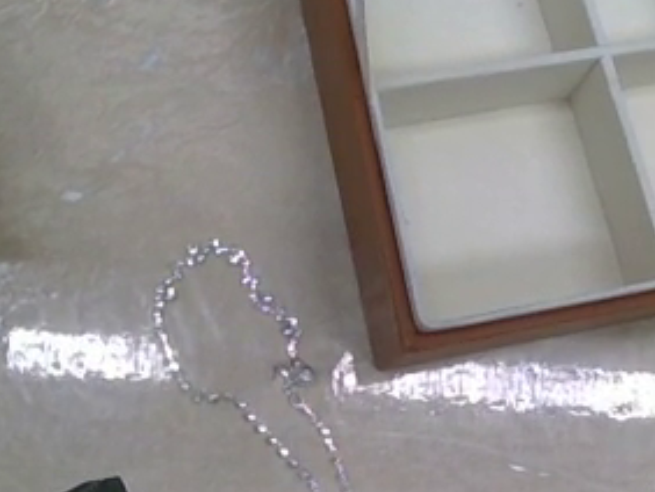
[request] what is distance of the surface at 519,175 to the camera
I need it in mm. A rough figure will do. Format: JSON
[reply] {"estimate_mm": 317}
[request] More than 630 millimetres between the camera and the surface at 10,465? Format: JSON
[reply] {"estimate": false}
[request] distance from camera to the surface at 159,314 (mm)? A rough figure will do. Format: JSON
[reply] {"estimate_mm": 300}
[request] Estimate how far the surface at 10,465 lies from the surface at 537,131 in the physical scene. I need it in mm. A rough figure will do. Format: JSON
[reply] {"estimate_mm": 206}
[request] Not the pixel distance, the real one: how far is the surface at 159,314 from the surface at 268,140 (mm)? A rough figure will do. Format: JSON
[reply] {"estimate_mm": 69}
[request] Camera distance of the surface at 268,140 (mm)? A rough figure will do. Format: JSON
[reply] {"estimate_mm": 316}
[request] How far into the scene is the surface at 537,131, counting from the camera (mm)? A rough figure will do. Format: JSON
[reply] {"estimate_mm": 321}
